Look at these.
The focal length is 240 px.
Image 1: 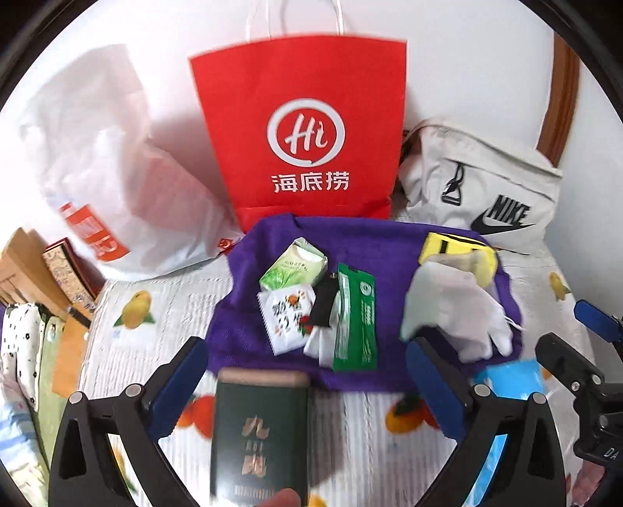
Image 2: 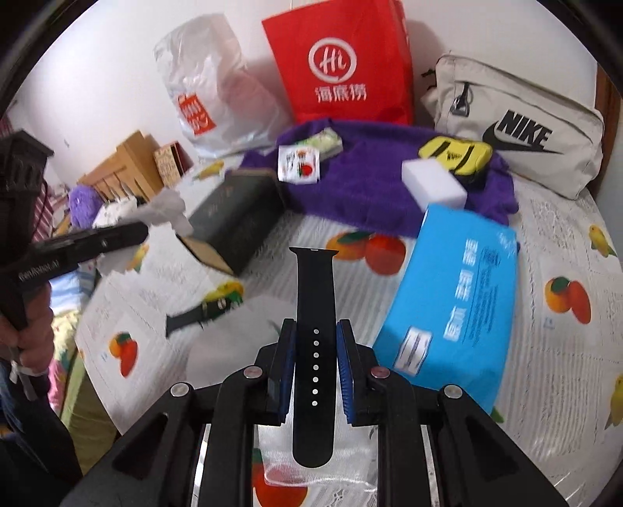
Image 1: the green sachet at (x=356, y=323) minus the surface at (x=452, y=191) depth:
-4.0 cm
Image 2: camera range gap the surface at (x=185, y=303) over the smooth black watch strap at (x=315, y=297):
12.1 cm
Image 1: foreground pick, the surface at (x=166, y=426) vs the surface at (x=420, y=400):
The surface at (x=166, y=426)
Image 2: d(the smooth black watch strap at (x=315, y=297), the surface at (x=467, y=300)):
9.5 cm
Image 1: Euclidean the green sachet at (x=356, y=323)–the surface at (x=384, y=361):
5.1 cm
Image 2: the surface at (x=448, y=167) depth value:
26.0 cm
